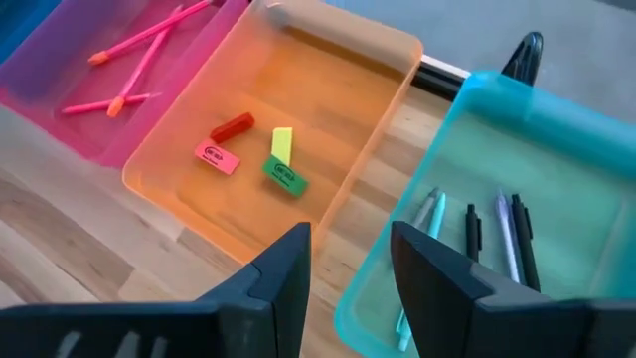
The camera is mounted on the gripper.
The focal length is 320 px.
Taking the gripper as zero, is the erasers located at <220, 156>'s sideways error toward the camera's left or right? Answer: left
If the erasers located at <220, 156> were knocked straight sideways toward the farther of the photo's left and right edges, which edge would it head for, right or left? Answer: right
